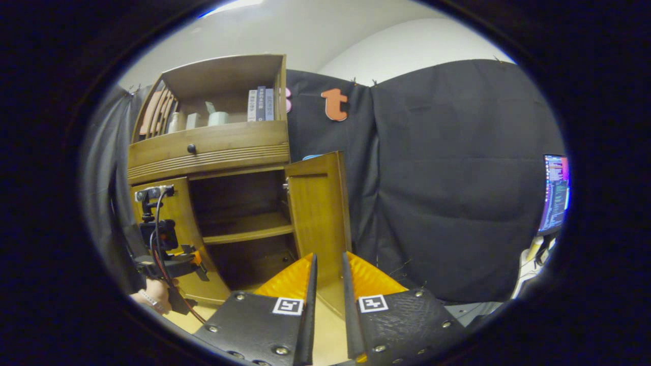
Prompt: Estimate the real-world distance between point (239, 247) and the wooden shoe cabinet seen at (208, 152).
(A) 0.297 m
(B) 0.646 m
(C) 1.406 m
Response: (B)

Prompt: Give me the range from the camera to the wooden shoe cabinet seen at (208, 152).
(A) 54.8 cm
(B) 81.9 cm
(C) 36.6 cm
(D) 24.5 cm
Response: (C)

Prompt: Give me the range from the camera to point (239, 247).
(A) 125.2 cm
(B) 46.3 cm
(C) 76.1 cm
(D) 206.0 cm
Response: (C)

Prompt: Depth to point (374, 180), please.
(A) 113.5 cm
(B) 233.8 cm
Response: (A)

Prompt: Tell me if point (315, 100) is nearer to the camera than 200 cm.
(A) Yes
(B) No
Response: (A)

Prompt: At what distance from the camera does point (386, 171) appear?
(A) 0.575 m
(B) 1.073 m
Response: (B)

